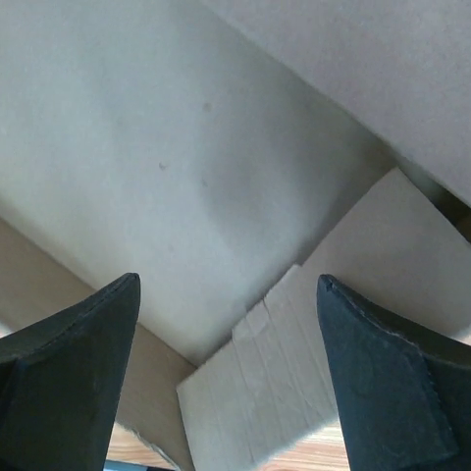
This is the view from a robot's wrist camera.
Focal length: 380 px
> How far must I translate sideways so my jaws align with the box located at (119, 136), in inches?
Around 1.9 in to the left.
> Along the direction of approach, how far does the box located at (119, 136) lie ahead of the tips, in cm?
Close to 7.8 cm.
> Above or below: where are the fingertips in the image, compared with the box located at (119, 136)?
The fingertips appear below the box located at (119, 136) in the image.
